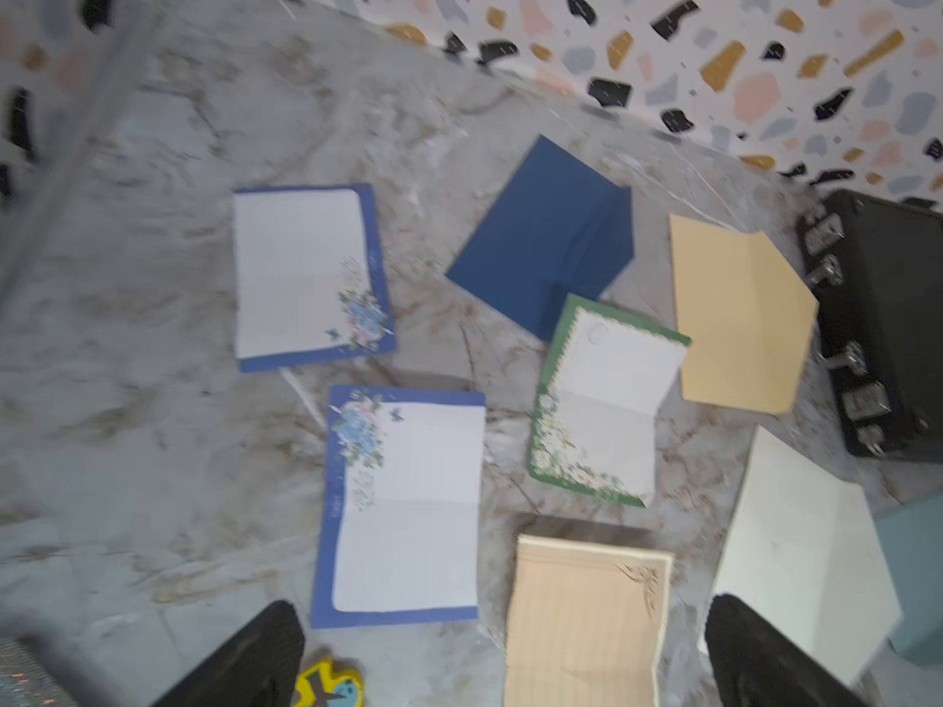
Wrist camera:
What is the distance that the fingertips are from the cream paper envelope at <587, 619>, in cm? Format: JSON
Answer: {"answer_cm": 28.6}
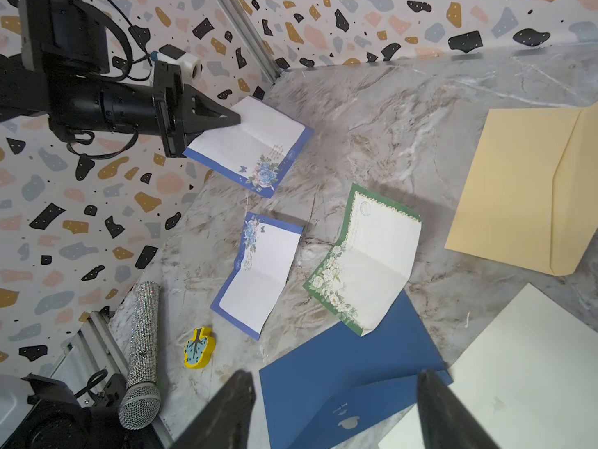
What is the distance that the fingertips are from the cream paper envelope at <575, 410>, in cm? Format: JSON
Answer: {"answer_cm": 25.9}
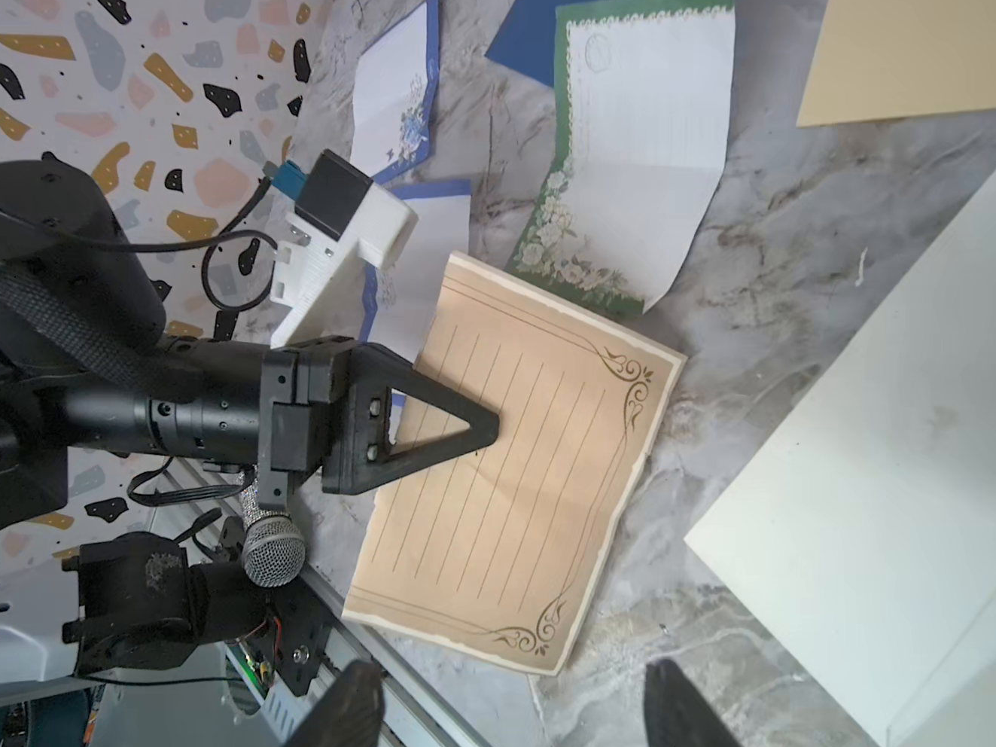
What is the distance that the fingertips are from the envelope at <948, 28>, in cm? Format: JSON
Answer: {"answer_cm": 32.2}
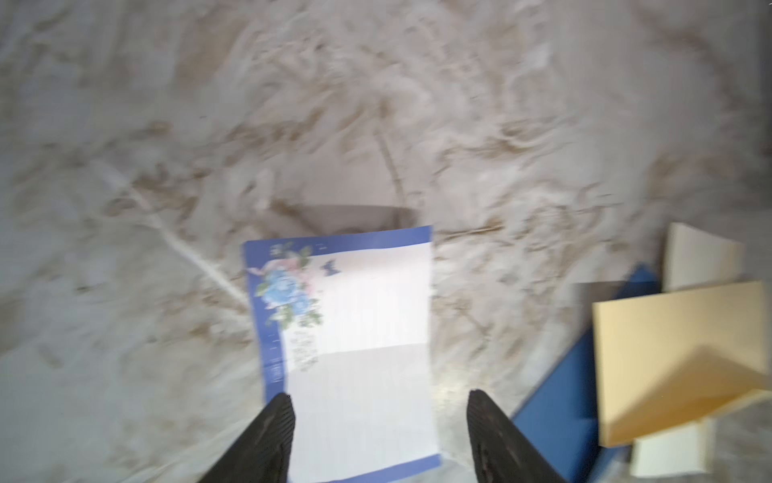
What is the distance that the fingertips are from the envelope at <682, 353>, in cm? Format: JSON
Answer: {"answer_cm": 31.1}
